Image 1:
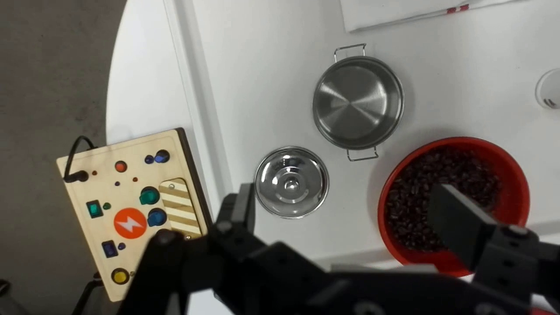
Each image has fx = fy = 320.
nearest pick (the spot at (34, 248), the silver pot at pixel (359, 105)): The silver pot at pixel (359, 105).
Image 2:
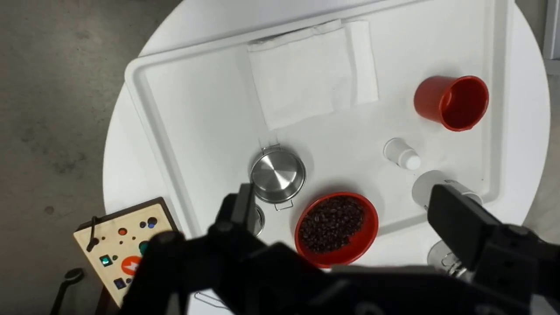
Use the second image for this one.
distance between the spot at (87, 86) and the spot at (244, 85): 85.9 cm.
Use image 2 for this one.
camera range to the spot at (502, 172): 64.9 cm.
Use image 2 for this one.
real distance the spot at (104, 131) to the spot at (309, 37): 96.7 cm.
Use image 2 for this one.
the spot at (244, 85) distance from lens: 53.0 cm.
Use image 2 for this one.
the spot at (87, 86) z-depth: 111.8 cm.
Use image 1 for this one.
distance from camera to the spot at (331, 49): 37.4 cm.
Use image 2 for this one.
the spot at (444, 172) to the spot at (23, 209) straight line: 143.7 cm.
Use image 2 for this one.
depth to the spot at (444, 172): 66.0 cm.
